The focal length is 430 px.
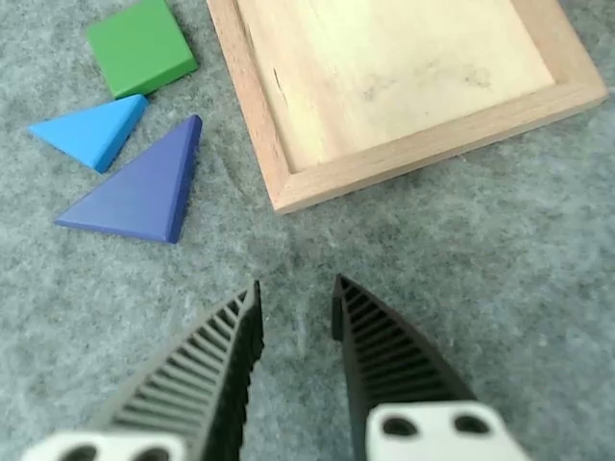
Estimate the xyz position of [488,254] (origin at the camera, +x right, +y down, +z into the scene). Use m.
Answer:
(0.057, 0.007, 0.136)

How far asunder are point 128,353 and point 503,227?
13.0cm

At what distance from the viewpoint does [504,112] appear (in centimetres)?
13.6

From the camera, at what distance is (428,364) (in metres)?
0.090

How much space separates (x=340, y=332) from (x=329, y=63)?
0.302 ft

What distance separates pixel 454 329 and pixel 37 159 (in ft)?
0.528

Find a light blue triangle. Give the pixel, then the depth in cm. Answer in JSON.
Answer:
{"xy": [91, 131], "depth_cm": 15.8}

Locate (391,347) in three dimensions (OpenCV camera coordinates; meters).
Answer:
(0.019, 0.026, 0.096)

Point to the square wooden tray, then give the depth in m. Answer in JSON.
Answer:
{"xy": [279, 145], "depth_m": 0.145}

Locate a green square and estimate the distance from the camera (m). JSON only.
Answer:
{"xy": [140, 46], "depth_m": 0.159}

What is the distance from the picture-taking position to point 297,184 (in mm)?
141

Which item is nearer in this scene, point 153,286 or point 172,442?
point 172,442

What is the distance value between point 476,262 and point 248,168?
0.268ft

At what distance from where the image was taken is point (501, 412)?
0.421 ft

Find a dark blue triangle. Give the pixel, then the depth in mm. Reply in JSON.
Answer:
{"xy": [138, 188], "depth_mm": 151}

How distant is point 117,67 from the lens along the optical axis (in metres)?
0.160

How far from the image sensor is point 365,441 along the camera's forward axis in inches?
3.04

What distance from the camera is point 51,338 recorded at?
0.503ft

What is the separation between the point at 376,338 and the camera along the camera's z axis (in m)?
0.100
